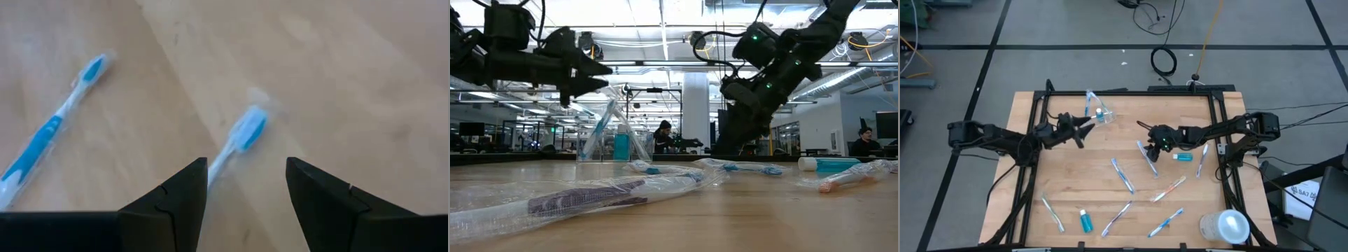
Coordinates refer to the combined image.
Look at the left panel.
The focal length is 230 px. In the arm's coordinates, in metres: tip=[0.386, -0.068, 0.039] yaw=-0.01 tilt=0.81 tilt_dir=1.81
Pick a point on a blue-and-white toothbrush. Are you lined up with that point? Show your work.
Blue-and-white toothbrush: at (246, 131)
Going straight down, the gripper lands at: (257, 181)
Offset right in the picture: about -0.003 m
Offset up in the picture: about 0.029 m
Picture right, in the arm's axes = (cos(yaw), sin(yaw)) = (cos(-0.01), sin(-0.01)) = (1.000, -0.010)
Picture up, in the arm's axes = (-sin(yaw), cos(yaw)) = (0.010, 1.000)
Move = offset right * picture right + offset up * picture up = -0.003 * (1.000, -0.010) + 0.029 * (0.010, 1.000) = (-0.003, 0.029) m
New position = tip + move = (0.386, -0.068) + (-0.003, 0.029) = (0.383, -0.039) m
Length of the move = sqrt((-0.003)^2 + 0.029^2) = 0.029 m
Lined up (within 0.02 m)? 0.029 >= 0.02, so no
